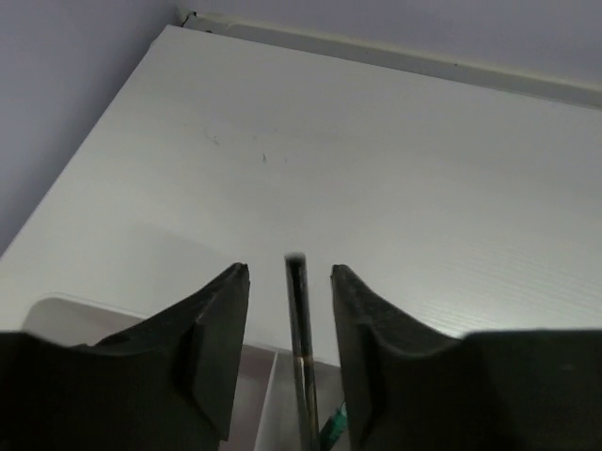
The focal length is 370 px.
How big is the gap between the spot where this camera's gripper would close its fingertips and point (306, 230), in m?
0.146

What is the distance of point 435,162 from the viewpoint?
30.8 cm

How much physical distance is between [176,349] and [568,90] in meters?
0.409

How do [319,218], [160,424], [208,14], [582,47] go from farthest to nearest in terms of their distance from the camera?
1. [208,14]
2. [582,47]
3. [319,218]
4. [160,424]

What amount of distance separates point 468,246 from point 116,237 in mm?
283

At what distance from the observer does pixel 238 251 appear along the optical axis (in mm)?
292

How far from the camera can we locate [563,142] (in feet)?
1.001

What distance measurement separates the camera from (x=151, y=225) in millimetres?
308

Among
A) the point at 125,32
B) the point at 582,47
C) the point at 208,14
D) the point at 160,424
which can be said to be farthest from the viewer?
the point at 208,14

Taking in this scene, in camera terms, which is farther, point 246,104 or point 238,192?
point 246,104

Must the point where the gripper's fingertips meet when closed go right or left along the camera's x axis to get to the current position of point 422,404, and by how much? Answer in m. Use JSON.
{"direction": "right", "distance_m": 0.020}

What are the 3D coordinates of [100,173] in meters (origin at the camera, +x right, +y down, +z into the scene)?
(-0.186, -0.053, 0.335)

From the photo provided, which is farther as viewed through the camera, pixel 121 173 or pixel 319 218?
pixel 121 173

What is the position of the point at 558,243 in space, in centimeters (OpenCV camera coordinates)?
(18.9, 1.0, 27.1)

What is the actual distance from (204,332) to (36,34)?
0.350 meters

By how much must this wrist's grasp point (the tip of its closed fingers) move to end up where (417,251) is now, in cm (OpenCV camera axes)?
(9.2, -0.1, 12.9)

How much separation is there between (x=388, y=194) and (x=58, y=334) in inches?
9.38

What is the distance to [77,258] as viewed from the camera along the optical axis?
302 mm

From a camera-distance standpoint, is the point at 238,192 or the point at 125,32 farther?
the point at 125,32

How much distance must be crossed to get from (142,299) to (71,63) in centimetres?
23.4

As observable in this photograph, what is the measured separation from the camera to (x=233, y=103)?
0.354 m

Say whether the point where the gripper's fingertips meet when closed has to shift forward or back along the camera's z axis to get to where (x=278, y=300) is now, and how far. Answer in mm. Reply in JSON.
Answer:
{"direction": "forward", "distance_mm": 123}

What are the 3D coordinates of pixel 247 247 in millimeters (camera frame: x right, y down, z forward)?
(-44, 13, 292)

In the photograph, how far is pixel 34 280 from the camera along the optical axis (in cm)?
29.7

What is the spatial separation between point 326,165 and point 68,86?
0.255m

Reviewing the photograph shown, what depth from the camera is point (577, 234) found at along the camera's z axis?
0.273 m

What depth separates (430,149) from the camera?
0.314 m
